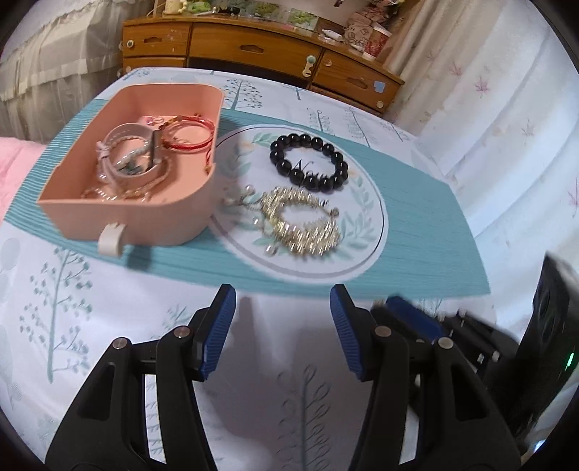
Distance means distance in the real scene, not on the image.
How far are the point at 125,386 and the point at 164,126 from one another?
233mm

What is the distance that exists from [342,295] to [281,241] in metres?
0.081

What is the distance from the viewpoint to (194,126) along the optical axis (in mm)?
221

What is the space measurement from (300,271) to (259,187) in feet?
0.279

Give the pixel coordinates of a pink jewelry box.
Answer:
(144, 203)

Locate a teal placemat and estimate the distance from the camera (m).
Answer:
[426,231], 0.246 m

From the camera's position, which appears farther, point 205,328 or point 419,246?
point 419,246

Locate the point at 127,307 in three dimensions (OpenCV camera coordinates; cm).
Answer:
(-10.3, 5.2, 11.4)

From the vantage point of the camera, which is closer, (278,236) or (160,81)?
(278,236)

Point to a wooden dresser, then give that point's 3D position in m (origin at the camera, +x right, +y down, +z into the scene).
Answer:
(261, 54), at (-0.084, -0.637, 0.630)

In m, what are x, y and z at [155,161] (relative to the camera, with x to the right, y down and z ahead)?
(-0.102, -0.053, 0.150)

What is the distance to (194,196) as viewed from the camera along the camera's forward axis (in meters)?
0.121

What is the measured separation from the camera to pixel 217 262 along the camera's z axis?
152 mm

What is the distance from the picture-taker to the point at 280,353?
13.0 cm

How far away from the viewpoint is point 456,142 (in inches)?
17.71

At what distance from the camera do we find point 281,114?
0.289m

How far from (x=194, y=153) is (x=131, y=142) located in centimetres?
7.7

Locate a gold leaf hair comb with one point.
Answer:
[300, 223]

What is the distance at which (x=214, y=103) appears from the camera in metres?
0.211

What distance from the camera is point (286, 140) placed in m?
0.235

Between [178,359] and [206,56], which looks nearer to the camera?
[178,359]

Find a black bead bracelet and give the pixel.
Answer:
(308, 161)
